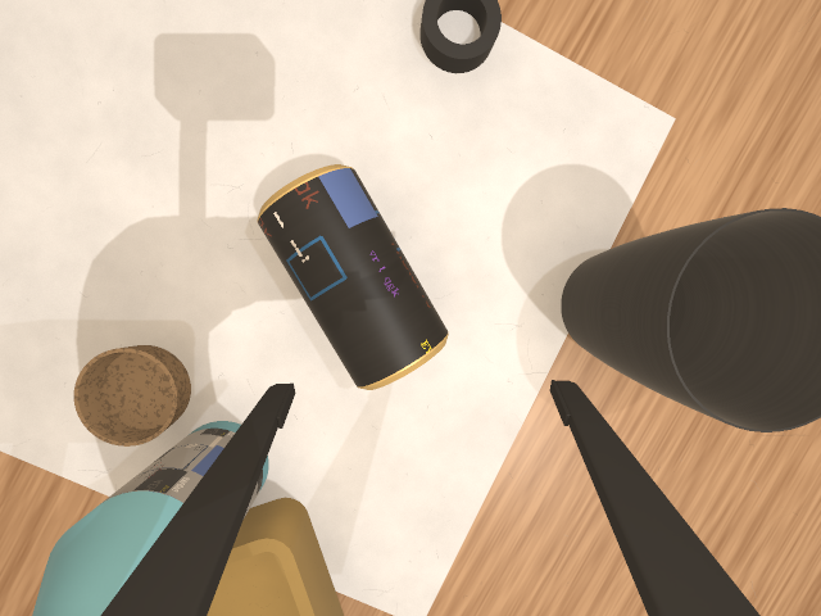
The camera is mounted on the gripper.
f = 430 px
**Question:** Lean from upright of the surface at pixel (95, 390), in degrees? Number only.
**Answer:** 5

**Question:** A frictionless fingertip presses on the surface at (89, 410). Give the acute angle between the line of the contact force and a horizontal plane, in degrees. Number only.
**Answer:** 4

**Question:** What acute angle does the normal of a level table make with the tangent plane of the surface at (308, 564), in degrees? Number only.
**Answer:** 0

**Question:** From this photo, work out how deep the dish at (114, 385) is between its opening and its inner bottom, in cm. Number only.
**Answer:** 2.0

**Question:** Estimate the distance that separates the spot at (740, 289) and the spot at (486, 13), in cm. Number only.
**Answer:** 22.7

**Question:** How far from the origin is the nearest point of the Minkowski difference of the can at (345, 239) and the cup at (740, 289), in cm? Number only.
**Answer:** 8.2

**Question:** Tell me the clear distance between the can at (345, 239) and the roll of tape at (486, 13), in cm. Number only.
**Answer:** 9.5

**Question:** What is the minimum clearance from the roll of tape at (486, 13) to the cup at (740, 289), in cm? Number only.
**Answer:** 14.8

